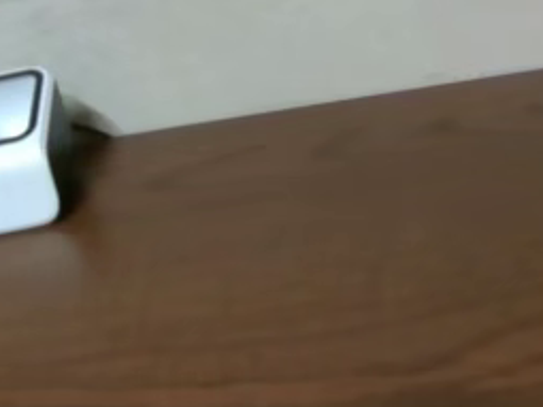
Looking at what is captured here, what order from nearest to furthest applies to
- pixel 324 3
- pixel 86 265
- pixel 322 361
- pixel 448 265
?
pixel 322 361, pixel 448 265, pixel 86 265, pixel 324 3

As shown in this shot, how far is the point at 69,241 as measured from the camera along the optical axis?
1.597ft

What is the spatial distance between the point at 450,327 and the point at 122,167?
32.6 cm

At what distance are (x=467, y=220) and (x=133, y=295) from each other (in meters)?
0.209

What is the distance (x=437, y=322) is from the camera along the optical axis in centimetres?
35.2

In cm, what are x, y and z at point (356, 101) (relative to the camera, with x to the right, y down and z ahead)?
(7.4, -8.9, 60.5)

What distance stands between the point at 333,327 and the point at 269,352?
3.7cm

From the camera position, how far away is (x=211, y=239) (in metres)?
0.457

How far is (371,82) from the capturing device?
1.945 feet

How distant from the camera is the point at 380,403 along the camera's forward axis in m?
0.314

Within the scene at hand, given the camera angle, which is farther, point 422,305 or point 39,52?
point 39,52

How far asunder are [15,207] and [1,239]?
0.031 m

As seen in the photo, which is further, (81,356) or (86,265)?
(86,265)

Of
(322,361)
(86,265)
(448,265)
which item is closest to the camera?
(322,361)

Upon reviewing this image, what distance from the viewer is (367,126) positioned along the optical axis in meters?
0.560

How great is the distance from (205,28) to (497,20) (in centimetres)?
23.9

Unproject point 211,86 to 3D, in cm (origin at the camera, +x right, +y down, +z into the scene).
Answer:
(-5.1, -10.1, 59.6)

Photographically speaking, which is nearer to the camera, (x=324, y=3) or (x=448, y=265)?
(x=448, y=265)

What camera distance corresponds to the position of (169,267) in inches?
17.25

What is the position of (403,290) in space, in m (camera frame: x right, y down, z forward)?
(0.072, 0.048, 0.378)

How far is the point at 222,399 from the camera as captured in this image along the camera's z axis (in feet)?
1.090

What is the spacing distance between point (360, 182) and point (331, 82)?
0.140 metres

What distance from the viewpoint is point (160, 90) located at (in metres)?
0.599
